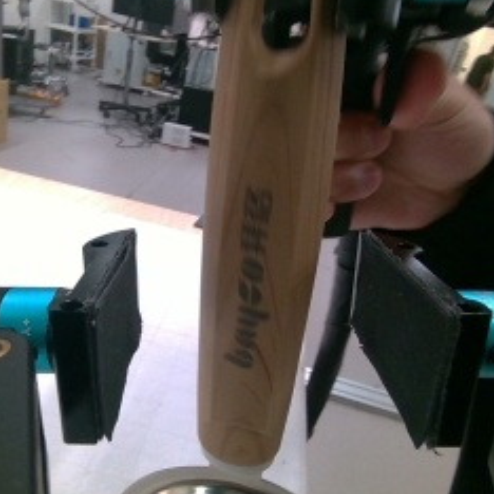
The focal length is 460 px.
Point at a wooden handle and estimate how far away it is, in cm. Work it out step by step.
Location: (267, 214)
Edge pixels: (246, 466), (280, 52)
Size in the image = √((280 − 246)² + (466 − 52)²) = 415 px
Real size ≈ 8.5 cm
Distance from the camera = focal length × real size / size in the image = 460 × 8.5 / 415 = 9.4 cm
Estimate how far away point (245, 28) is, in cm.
8.0
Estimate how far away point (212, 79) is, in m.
3.650
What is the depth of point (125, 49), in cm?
384.9
